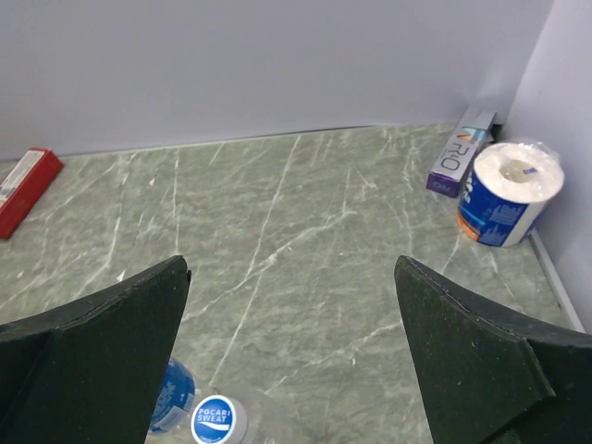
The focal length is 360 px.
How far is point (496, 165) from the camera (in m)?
0.465
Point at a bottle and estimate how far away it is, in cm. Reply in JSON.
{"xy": [213, 412], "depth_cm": 22.6}
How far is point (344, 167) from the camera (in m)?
0.635
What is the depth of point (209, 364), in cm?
45.6
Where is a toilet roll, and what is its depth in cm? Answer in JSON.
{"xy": [514, 179], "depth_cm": 44.7}
